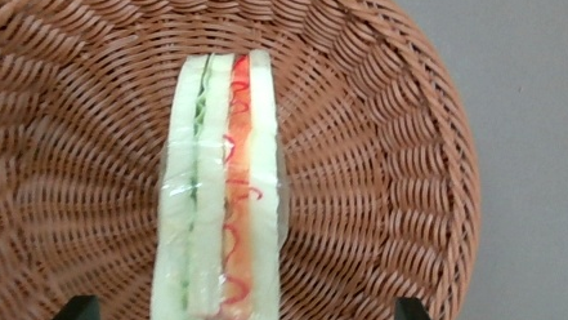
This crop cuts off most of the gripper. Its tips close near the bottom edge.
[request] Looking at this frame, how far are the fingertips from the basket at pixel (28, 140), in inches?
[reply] 8
